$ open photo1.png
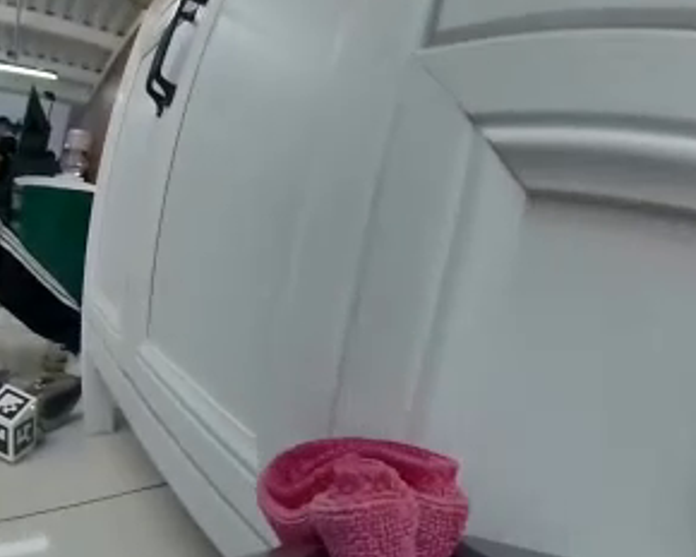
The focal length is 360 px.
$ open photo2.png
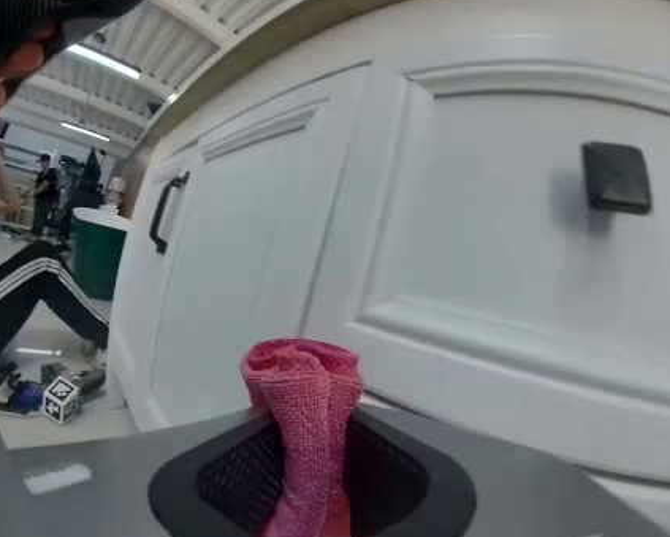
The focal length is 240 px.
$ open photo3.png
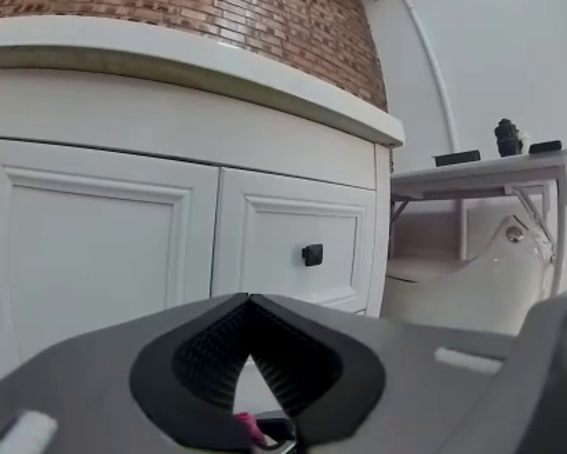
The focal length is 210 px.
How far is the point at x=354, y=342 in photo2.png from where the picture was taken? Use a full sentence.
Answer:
The point at x=354, y=342 in photo2.png sits 12.2 cm from the camera.
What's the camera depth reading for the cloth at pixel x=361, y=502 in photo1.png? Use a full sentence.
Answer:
The cloth at pixel x=361, y=502 in photo1.png appears at a camera distance of 7.7 cm.
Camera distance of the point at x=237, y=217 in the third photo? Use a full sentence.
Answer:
The picture puts the point at x=237, y=217 in the third photo at a depth of 25.1 cm.
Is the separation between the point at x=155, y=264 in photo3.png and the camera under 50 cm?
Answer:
yes
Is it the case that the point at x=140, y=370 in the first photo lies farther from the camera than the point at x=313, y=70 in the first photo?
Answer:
yes
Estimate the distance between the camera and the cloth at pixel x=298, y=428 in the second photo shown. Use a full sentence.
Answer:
The cloth at pixel x=298, y=428 in the second photo shown sits 8.0 cm from the camera.
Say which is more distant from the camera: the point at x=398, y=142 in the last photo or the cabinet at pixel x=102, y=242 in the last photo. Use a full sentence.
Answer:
For the point at x=398, y=142 in the last photo versus the cabinet at pixel x=102, y=242 in the last photo, the deeper object is the point at x=398, y=142 in the last photo.
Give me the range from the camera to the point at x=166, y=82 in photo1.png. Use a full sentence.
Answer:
The point at x=166, y=82 in photo1.png sits 33.9 cm from the camera.
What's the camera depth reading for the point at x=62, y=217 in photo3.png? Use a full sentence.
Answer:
The point at x=62, y=217 in photo3.png is at a depth of 14.6 cm.
